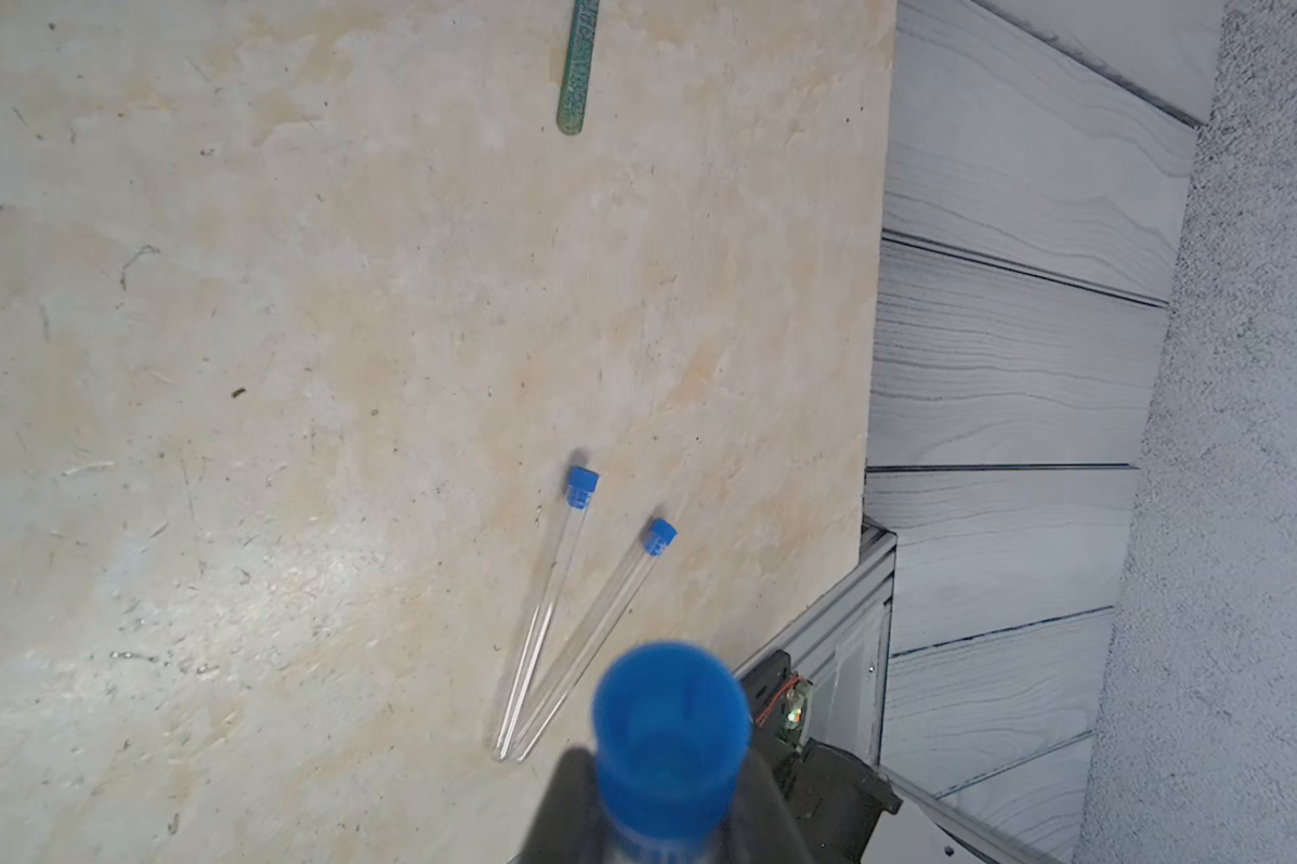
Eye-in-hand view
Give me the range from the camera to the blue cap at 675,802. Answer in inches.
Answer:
Depth: 2.8in.
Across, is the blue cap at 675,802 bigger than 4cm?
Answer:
No.
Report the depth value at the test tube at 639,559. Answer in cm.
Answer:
It's 47.7cm away.
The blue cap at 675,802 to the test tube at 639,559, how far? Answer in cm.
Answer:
That's roughly 41.4cm.
